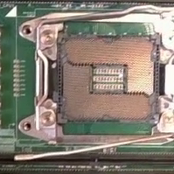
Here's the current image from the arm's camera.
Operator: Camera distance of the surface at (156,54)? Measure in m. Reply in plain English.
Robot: It's 0.20 m away.
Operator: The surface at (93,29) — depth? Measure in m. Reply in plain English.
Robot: I'd say 0.20 m.
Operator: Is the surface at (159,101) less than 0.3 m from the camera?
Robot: Yes
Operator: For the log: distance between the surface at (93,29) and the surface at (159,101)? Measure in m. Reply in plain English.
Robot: Just about 0.06 m.
